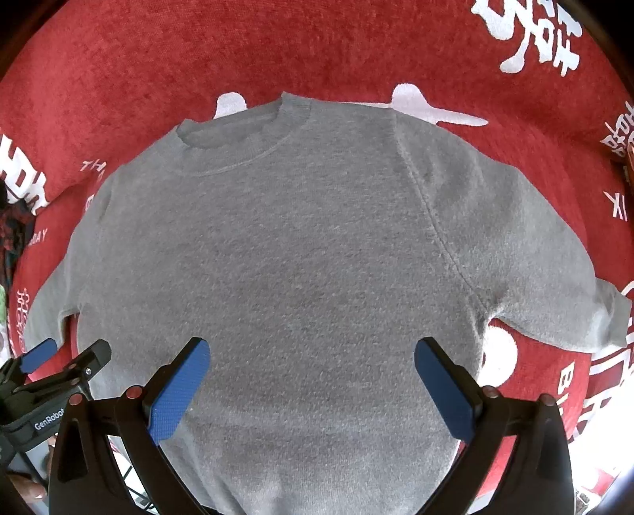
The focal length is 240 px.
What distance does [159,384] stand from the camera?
0.07 metres

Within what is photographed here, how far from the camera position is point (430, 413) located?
0.427ft

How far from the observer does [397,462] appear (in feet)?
0.41

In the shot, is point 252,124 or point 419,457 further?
point 252,124

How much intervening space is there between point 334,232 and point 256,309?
0.240 ft

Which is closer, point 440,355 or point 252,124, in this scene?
point 440,355

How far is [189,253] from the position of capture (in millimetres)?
164

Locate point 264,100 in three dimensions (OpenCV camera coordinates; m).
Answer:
(-0.051, -0.176, 0.205)

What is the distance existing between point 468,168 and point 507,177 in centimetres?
4.9

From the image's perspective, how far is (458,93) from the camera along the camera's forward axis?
0.551ft

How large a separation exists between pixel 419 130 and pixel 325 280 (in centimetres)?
16.0

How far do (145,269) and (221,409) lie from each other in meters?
0.12

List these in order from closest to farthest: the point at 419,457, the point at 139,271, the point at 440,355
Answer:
the point at 440,355, the point at 419,457, the point at 139,271

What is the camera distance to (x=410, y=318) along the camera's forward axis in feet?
0.48

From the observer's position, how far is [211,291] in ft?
0.51

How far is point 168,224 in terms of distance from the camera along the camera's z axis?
6.83 inches

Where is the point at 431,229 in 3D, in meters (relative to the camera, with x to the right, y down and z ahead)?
(0.085, -0.027, 0.157)
